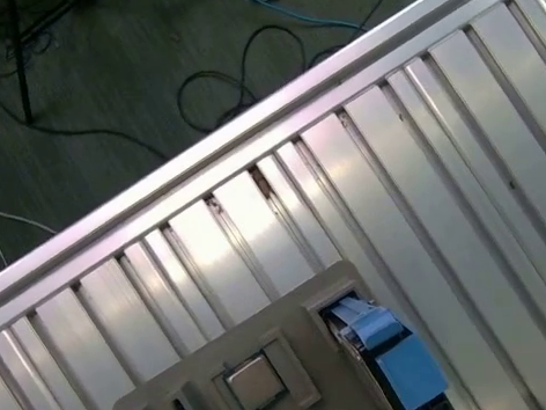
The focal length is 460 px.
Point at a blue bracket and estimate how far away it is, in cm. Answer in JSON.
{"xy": [399, 352], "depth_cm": 18.7}
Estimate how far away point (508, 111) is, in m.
0.353
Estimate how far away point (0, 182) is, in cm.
118.7
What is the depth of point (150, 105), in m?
1.193
